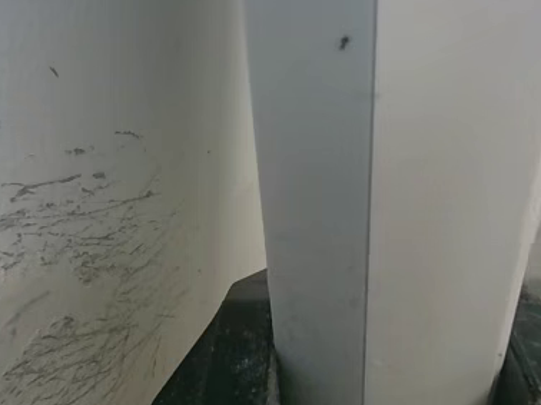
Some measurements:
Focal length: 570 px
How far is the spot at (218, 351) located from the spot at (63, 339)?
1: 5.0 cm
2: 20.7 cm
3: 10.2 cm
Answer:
1
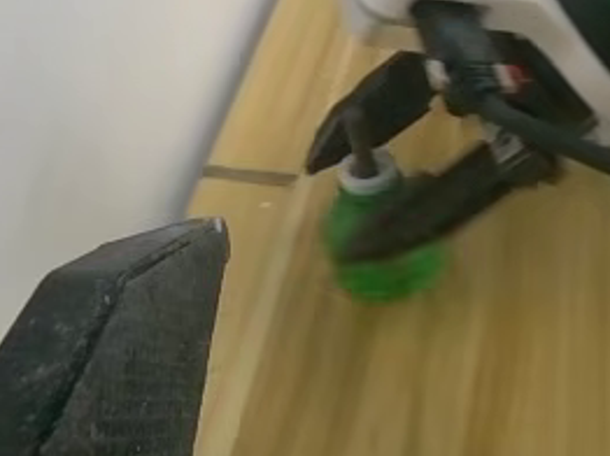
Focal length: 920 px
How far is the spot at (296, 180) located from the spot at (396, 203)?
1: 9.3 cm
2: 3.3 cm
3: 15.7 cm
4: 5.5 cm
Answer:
1
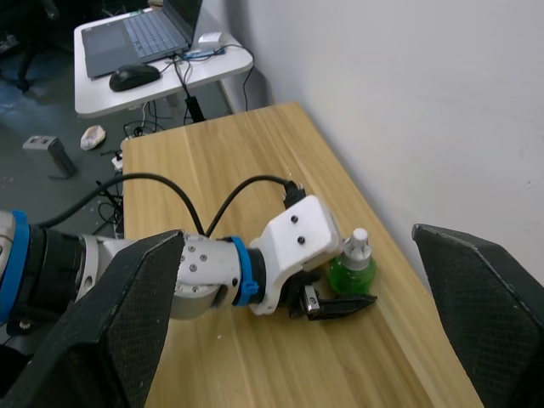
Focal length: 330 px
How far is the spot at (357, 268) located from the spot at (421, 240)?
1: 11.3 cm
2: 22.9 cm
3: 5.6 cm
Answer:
2
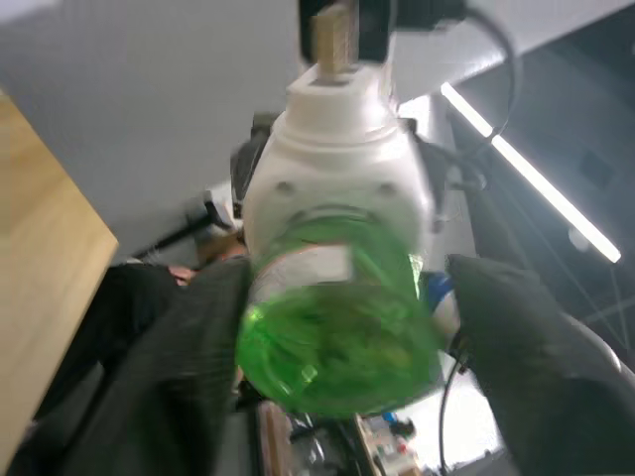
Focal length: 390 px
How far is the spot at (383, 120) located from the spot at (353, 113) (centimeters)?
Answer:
1.0 cm
